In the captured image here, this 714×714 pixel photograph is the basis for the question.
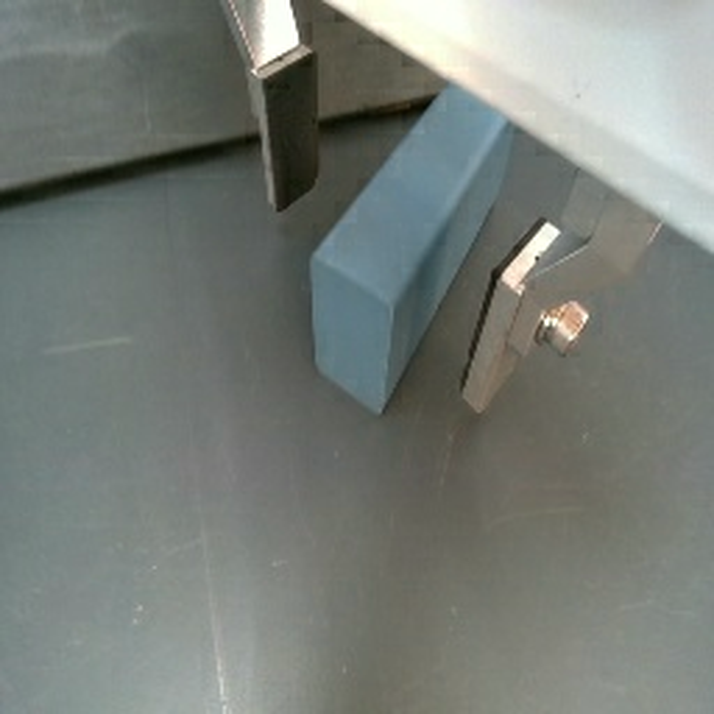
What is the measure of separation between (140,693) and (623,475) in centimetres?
14.1

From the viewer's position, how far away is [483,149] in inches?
5.61

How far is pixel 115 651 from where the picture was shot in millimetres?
108

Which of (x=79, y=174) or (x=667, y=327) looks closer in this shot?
(x=667, y=327)

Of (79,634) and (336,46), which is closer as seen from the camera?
(79,634)

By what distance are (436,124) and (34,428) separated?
14.9cm

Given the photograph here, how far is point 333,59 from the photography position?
20.2 centimetres

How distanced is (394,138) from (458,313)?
87mm

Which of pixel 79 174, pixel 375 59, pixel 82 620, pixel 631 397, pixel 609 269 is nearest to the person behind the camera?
pixel 609 269

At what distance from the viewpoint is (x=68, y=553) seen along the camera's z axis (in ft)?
0.389

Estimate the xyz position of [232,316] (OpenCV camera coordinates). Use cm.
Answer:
(-4.2, -1.2, 15.8)

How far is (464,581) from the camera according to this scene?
0.117 meters

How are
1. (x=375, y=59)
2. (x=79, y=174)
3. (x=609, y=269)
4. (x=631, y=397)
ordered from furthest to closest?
(x=375, y=59) > (x=79, y=174) > (x=631, y=397) > (x=609, y=269)

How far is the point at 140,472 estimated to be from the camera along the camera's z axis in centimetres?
13.0

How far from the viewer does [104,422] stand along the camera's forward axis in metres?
0.137

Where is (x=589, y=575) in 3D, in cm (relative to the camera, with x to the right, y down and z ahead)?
(6.6, 4.4, 11.9)

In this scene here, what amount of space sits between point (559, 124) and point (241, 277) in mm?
125

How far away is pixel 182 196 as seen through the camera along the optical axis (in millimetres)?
189

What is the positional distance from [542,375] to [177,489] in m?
0.121

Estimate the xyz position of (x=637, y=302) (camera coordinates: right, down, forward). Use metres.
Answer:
(0.111, -0.017, 0.166)

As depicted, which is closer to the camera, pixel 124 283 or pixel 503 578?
pixel 503 578

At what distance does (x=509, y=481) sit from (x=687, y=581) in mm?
50

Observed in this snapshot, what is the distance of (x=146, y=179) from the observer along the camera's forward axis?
0.193 metres
